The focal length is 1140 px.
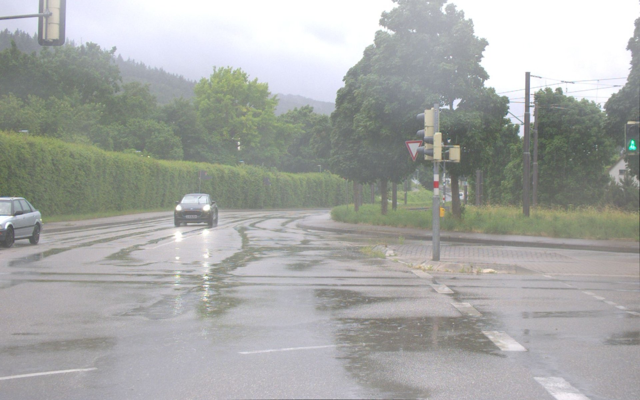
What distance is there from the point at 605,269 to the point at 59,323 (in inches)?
511

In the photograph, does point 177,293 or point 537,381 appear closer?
point 537,381

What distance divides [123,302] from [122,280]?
11.3ft

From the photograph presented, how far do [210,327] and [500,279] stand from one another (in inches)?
339

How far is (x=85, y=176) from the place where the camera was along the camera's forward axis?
62930mm

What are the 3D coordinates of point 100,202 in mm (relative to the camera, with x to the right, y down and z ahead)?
(-12669, 372, 66635)

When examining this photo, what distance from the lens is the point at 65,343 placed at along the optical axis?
36.6 ft

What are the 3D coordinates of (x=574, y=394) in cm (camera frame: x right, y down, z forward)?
(194, 149, 862)

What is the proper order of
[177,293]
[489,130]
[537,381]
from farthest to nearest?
[489,130] > [177,293] > [537,381]

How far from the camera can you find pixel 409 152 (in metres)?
43.5

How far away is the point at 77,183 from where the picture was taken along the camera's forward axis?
200 feet

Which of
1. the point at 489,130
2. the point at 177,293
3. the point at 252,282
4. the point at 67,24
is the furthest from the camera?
the point at 489,130

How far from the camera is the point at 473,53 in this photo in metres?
42.4

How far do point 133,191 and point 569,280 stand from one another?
193ft

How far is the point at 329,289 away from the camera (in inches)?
692

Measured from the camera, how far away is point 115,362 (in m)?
10.1

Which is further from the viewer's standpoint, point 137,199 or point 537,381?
point 137,199

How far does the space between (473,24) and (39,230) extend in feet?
59.4

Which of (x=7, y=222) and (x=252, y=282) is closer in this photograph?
(x=252, y=282)

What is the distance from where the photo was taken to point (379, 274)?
67.1 ft

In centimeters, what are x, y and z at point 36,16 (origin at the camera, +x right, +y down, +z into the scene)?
(-655, -415, 2662)

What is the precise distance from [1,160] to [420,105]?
17238 millimetres

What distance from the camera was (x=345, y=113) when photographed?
55347 millimetres
